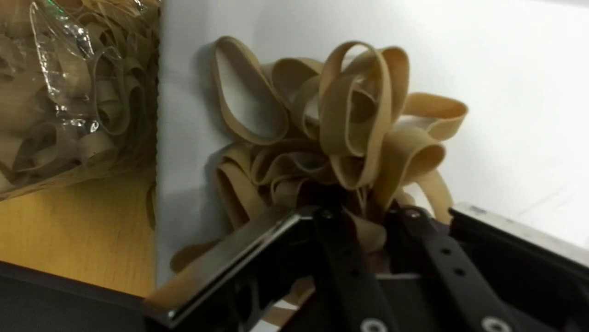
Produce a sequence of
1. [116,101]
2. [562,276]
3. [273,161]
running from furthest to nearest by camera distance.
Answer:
[116,101] > [273,161] > [562,276]

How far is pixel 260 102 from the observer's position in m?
0.16

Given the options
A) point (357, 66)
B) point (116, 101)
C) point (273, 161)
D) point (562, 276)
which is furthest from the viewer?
point (116, 101)

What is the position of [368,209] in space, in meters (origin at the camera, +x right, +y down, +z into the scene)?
(0.031, 0.018, 0.138)

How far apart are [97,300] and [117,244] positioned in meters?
0.09

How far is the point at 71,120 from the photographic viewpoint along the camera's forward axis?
19.8cm

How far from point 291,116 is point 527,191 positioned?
124 mm

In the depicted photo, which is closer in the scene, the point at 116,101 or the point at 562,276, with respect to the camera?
the point at 562,276

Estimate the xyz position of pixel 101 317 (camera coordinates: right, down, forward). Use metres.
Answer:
(-0.235, 0.184, 0.411)

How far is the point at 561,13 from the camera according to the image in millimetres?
142

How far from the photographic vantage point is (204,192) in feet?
0.58

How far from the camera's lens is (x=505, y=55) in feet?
0.49

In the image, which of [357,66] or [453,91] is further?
[453,91]

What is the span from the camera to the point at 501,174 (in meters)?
0.17

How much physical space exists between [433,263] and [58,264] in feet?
1.47

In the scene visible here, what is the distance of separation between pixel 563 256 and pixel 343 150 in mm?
72

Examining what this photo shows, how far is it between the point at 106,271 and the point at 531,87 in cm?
43.7

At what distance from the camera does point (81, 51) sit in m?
0.19

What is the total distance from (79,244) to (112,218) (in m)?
0.06

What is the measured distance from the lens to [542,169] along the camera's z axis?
0.17 m

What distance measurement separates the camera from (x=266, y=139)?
16.0cm

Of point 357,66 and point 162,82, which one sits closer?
point 357,66

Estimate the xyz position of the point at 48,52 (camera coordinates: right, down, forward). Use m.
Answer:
(-0.133, -0.061, 0.183)
